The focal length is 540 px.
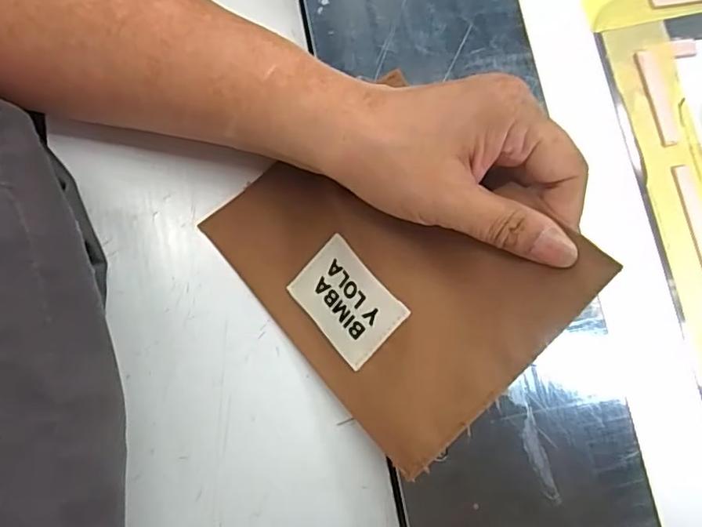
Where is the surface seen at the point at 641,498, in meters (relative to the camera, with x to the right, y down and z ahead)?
(0.144, 0.116, 0.267)

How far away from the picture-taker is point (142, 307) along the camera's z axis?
282 millimetres

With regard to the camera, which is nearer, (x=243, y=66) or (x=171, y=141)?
(x=243, y=66)

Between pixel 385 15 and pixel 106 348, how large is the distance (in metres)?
0.226

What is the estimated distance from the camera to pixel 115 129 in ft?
0.944

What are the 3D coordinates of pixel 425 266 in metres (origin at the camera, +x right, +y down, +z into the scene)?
(0.036, 0.001, 0.260)

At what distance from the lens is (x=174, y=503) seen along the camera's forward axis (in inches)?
10.46

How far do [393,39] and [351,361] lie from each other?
0.178m

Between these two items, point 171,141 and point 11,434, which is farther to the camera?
point 171,141

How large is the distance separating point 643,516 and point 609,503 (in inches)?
0.73

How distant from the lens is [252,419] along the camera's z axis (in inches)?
10.82

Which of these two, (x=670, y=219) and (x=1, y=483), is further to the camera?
(x=670, y=219)

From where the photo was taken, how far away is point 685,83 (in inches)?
12.22

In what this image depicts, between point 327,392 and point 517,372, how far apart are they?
0.318ft

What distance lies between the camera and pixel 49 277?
7.31 inches

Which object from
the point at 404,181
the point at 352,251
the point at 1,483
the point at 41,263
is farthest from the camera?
the point at 352,251

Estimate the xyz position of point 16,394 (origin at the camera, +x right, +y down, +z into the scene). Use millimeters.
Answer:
(-94, 37, 152)

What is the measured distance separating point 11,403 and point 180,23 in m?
0.169

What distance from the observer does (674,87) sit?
1.012 feet

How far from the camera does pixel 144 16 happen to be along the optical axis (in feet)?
0.772

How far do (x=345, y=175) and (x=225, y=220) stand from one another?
8.9cm

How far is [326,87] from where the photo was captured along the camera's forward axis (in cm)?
23.1

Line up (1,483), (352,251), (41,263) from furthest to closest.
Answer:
(352,251) > (41,263) > (1,483)
